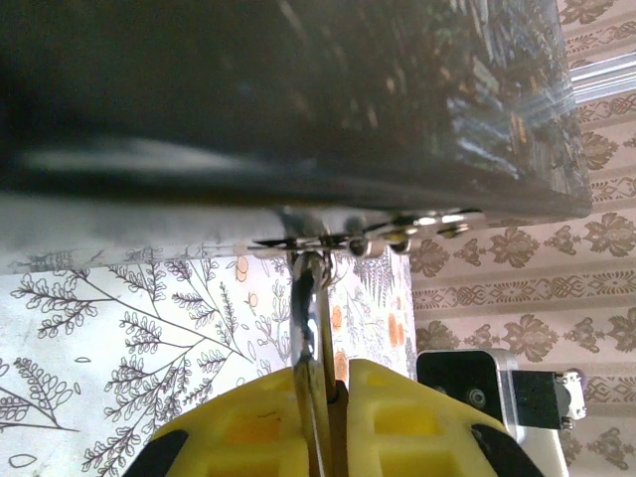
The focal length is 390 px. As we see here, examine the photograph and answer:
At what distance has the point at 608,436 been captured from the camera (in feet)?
1.624

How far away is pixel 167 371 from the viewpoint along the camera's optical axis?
14.6 cm

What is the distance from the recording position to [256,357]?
0.201 m

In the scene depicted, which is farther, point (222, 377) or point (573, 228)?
point (573, 228)

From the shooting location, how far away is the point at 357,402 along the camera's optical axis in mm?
71

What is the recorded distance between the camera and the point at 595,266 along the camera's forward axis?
55.8cm

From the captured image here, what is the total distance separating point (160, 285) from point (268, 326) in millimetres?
80

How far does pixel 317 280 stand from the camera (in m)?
0.064

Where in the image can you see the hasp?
(350, 239)

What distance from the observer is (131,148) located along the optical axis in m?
0.029

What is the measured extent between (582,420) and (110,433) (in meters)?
0.596

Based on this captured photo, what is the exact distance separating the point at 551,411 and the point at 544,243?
50.9 cm

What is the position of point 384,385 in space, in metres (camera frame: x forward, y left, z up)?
(0.077, -0.013, -0.029)

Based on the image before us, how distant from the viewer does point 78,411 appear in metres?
0.113

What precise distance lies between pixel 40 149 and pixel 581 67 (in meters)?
0.782

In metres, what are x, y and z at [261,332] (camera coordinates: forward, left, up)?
(0.208, 0.032, -0.050)

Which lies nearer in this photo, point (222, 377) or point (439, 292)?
point (222, 377)

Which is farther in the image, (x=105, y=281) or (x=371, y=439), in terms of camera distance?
(x=105, y=281)

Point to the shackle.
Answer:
(306, 311)
